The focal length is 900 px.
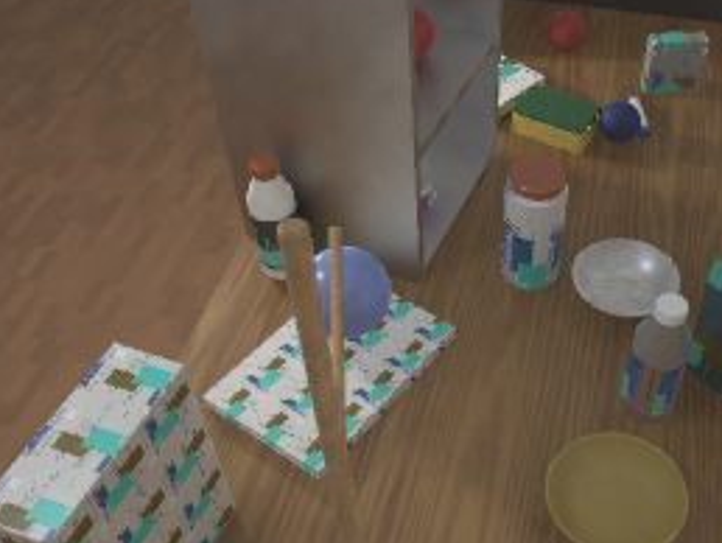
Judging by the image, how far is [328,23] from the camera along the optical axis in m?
0.850

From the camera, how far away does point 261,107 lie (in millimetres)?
965

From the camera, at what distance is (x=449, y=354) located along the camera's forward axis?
0.966m

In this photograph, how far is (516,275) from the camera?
3.307ft

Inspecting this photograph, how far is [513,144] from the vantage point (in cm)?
121.6
